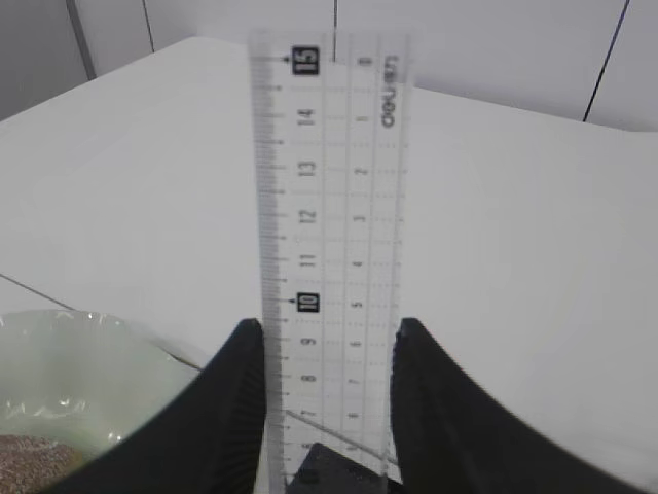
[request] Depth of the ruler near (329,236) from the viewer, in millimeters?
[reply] 105 millimeters
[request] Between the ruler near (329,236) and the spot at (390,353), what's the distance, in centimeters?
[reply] 3.3 centimeters
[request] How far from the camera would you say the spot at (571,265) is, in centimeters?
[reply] 47.2 centimeters
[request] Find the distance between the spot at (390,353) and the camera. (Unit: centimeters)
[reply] 11.7 centimeters
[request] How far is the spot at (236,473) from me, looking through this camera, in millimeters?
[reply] 83 millimeters
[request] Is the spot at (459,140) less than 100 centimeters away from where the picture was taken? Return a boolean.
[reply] True
